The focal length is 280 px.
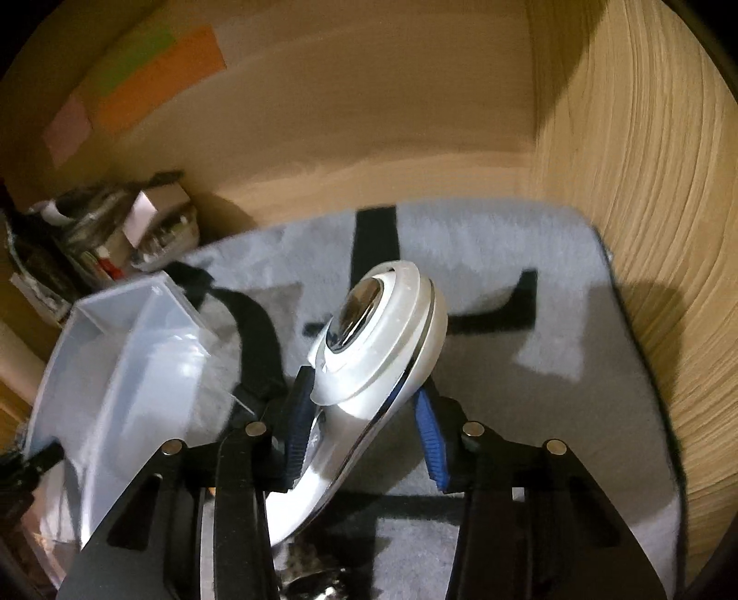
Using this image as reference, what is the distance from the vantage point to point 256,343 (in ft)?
0.667

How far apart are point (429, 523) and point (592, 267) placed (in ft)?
0.681

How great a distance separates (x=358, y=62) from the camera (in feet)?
0.672

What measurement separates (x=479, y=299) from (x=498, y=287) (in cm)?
2.0

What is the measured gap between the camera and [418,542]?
0.334ft

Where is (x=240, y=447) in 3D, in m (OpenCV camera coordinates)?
(-0.033, 0.039, 0.067)

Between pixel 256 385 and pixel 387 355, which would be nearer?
pixel 387 355

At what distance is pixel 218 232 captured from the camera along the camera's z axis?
1.176ft

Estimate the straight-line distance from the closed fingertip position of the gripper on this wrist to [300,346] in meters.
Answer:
0.078

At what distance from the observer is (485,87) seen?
21.2 centimetres

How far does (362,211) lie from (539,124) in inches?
8.70

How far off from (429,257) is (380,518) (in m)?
0.187

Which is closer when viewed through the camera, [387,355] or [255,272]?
[387,355]

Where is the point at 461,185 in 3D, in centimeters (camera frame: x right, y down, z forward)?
(12.0, -14.4, 30.5)

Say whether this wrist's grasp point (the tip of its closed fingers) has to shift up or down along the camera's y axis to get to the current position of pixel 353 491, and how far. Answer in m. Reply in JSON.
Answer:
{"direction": "down", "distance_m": 0.060}

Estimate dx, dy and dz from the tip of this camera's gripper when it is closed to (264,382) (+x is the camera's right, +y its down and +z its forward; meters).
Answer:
(-0.067, 0.015, 0.051)

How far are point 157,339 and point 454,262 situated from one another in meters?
0.272

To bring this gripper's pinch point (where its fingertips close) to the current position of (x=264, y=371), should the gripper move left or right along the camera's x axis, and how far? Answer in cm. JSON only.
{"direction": "left", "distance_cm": 6.8}

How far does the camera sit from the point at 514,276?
0.192 m

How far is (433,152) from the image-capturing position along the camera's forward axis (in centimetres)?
27.8

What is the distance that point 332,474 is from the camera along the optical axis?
3.85 inches

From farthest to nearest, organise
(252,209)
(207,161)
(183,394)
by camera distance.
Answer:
(252,209)
(207,161)
(183,394)

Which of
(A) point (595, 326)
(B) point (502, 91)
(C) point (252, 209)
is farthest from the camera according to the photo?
(C) point (252, 209)

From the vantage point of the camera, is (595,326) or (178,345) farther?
(178,345)

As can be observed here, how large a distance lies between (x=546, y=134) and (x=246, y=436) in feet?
1.106

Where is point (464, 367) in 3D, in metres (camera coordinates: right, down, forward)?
(0.062, 0.037, 0.160)

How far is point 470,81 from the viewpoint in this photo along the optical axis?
0.210m
